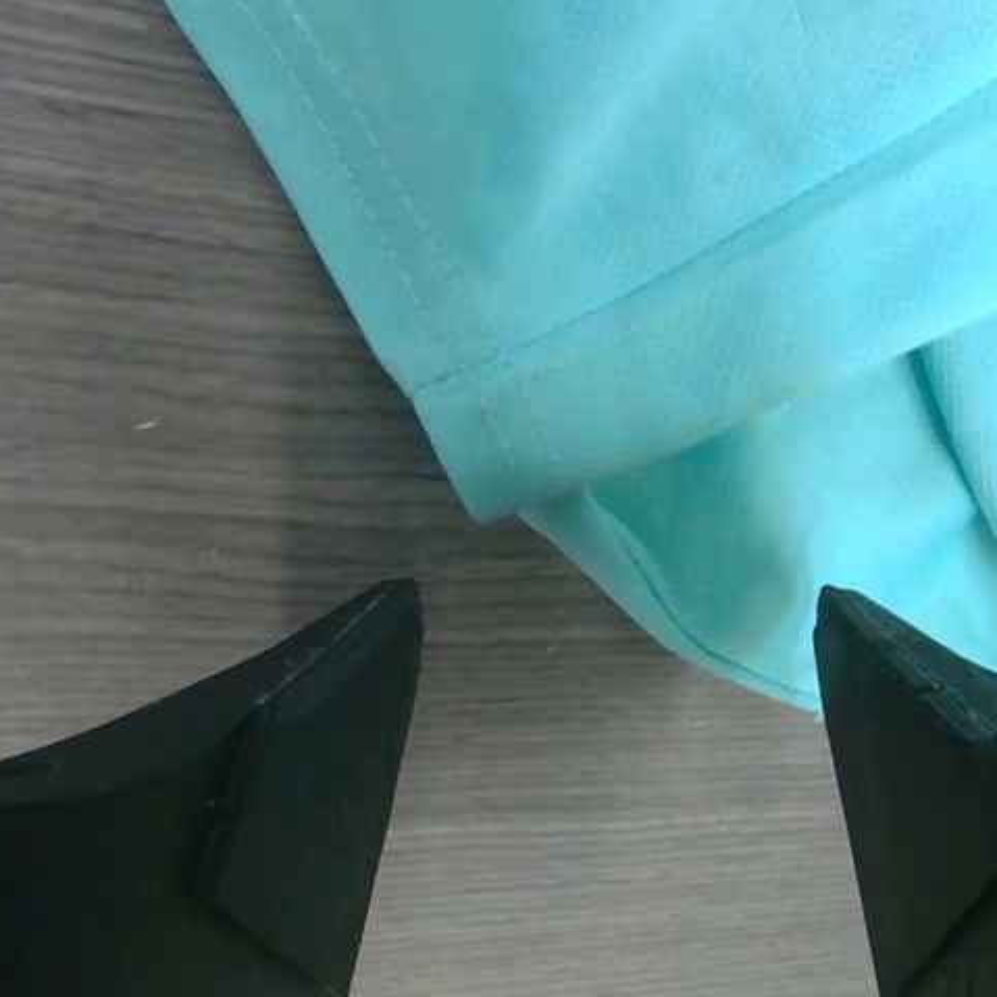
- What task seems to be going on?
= handling or folding a garment
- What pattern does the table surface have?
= streaky wood grain
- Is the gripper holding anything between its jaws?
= no, nothing is gripped
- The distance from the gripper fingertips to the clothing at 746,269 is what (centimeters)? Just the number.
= 6
